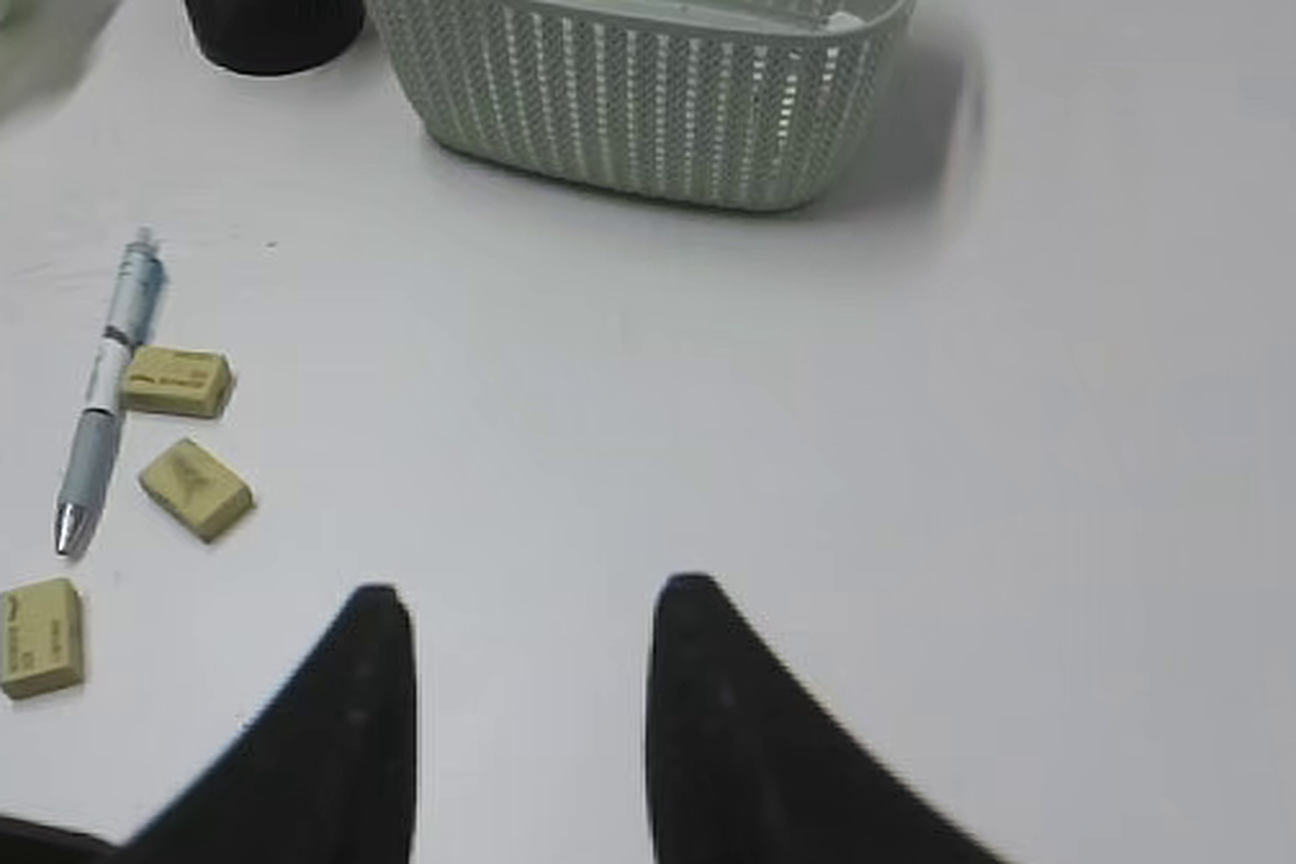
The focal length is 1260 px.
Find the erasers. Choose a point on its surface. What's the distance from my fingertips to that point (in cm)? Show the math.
Where the fingertips would meet: pixel (536, 685), depth: about 12.1 cm
Erasers: pixel (201, 487), depth: about 40.0 cm
Ahead = object depth - fingertip depth = 40.0 - 12.1 = 27.9 cm
Right of the fingertips: about -10.8 cm
Down from the fingertips: about -0.4 cm
Total distance = sqrt(ahead^2 + right^2 + down^2) = sqrt(27.9^2 + (-10.8)^2 + (-0.4)^2) = 29.9 cm
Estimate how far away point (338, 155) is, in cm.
50.9
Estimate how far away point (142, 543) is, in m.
0.400
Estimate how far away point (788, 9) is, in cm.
53.8
